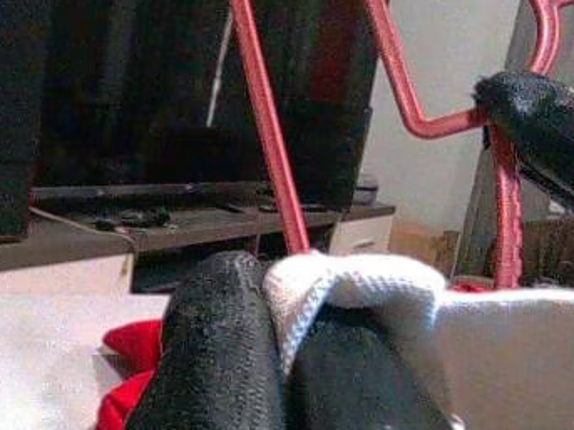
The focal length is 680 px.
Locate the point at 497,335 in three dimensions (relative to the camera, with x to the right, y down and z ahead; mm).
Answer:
(25, 15, 86)

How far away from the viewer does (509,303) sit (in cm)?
8.4

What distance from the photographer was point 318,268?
3.02 inches

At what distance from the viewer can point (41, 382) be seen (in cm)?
53.6

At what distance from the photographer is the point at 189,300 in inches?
2.95

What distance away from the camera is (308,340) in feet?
0.237

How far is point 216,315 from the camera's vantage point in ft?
0.231

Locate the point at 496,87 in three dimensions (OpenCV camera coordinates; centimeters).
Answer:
(7.3, -4.5, 25.2)

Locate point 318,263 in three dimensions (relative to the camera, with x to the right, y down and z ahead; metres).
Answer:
(0.003, 0.006, 0.077)

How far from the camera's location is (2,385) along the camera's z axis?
51.7 centimetres

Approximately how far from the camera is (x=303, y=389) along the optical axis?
0.219 feet

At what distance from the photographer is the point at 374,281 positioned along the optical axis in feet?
0.248
